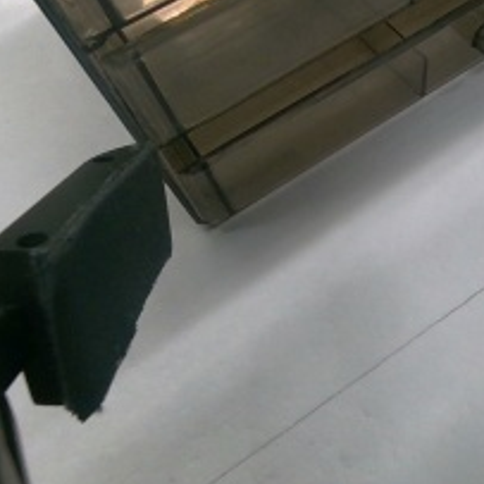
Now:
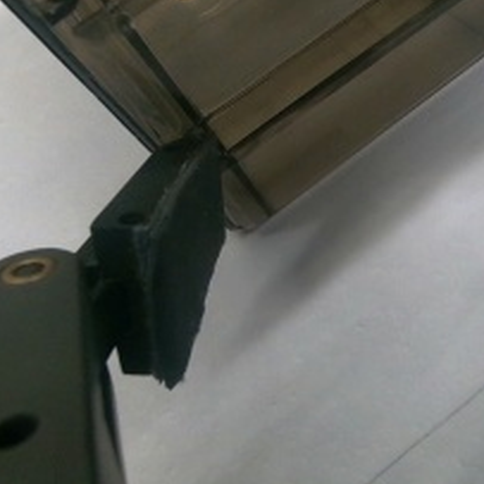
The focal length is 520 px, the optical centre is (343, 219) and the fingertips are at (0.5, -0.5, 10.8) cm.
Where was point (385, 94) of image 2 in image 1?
[331, 126]
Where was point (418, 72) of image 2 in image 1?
[358, 111]
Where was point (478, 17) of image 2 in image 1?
[409, 72]
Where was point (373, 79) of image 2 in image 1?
[321, 113]
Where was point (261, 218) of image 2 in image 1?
[224, 216]
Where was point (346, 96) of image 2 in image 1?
[299, 125]
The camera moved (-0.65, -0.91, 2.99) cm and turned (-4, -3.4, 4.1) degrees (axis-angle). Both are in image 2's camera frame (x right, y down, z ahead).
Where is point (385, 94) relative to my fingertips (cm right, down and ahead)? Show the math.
Same point in image 1: (331, 126)
Lens distortion: small
Without the rotation = (331, 126) rotated by (4, 3.4, -4.1) degrees = (354, 88)
Disparity in x = 354 - 385 = -31 px
Pixels from centre = 354 - 343 = 11 px
Depth = (focal length × move right - pixels from centre × move ahead) / disparity = (520 × (-0.65) - 11 × 2.99) / (-31) = (-338 - 32.89) / (-31) = -370.89 / (-31) = 12.0 cm
Right of the camera = (x - centre x) × depth / focal length = (385 - 343) × 12.0 / 520 = 1.0 cm
Down from the camera = (y - centre y) × depth / focal length = (94 - 219) × 12.0 / 520 = -2.9 cm
From the fingertips = (right, down, depth) - fingertips = (1.0, -2.9, 12.0) - (0.5, -0.5, 10.8) = (0.5, -2.4, 1.2) cm
Would closing now pinch that exact spot? no
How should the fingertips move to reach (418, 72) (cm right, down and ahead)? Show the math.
Same point in image 1: (358, 111)
Lens distortion: small
Without the rotation = (358, 111) rotated by (4, 3.4, -4.1) degrees = (380, 70)
Disparity in x = 380 - 418 = -38 px
Pixels from centre = 380 - 343 = 37 px
Depth = (focal length × move right - pixels from centre × move ahead) / disparity = (520 × (-0.65) - 37 × 2.99) / (-38) = (-338 - 110.63) / (-38) = -448.63 / (-38) = 11.8 cm
Right of the camera = (x - centre x) × depth / focal length = (418 - 343) × 11.8 / 520 = 1.7 cm
Down from the camera = (y - centre y) × depth / focal length = (72 - 219) × 11.8 / 520 = -3.3 cm
From the fingertips = (right, down, depth) - fingertips = (1.7, -3.3, 11.8) - (0.5, -0.5, 10.8) = (1.2, -2.8, 1.0) cm
Would closing now pinch that exact spot? no
